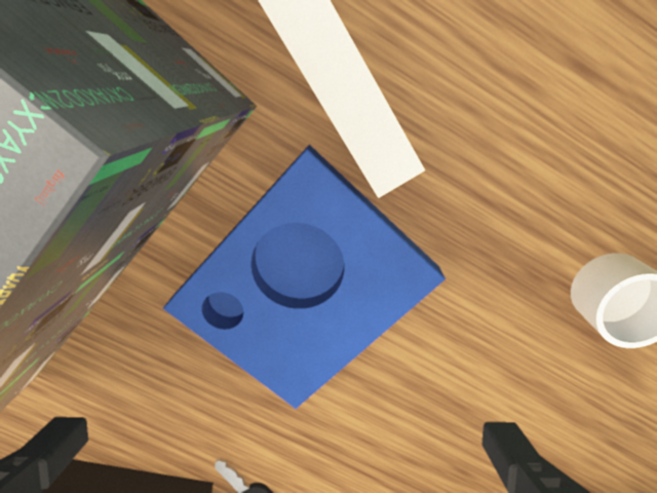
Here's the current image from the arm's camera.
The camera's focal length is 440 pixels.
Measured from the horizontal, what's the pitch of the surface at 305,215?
0°

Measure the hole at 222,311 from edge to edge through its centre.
1.8 centimetres

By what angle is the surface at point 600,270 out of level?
90°

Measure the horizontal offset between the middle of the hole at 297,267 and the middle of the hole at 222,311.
3.8 centimetres

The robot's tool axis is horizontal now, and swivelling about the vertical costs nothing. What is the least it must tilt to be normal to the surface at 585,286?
0°

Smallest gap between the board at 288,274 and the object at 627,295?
5.7 centimetres

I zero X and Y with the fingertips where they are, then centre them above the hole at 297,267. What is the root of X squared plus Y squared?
1.8 centimetres

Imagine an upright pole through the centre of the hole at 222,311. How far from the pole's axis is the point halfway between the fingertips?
3.5 centimetres

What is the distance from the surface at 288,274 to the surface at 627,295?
14.2 centimetres

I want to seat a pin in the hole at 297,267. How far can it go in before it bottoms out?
0.9 centimetres

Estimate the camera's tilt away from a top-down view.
21°

